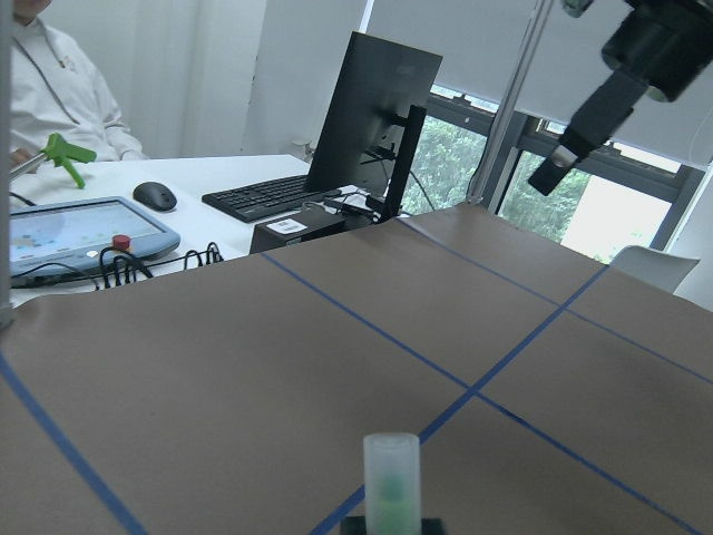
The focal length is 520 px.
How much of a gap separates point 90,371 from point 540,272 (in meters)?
0.882

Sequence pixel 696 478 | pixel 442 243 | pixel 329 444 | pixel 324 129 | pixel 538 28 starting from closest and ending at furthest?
1. pixel 329 444
2. pixel 696 478
3. pixel 324 129
4. pixel 442 243
5. pixel 538 28

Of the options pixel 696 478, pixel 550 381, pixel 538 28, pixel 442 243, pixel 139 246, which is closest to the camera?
pixel 696 478

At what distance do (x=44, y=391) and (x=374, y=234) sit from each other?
680mm

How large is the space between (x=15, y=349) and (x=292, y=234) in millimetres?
584

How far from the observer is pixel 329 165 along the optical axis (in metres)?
1.070

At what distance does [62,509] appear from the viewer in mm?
374

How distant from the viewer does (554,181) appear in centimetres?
41.2

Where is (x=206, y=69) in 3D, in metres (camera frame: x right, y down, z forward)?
(-0.694, -0.926, 2.392)

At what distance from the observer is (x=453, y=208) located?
1.360 m

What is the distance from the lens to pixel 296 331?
0.660 metres

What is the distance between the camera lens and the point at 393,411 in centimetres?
56.8

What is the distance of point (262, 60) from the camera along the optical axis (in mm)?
2251

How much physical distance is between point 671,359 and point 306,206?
84.0cm

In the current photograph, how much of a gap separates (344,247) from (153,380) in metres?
0.486

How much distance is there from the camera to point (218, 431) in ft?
1.569

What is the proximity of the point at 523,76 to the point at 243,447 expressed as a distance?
1.151 meters

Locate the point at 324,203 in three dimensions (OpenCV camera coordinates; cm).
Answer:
(-8.4, -17.4, 135.8)

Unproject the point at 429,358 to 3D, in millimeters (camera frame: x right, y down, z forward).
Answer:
(97, 117, 684)

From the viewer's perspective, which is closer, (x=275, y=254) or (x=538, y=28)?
(x=275, y=254)

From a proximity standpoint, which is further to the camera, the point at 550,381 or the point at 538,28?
the point at 538,28

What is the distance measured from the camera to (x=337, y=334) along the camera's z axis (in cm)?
67.6
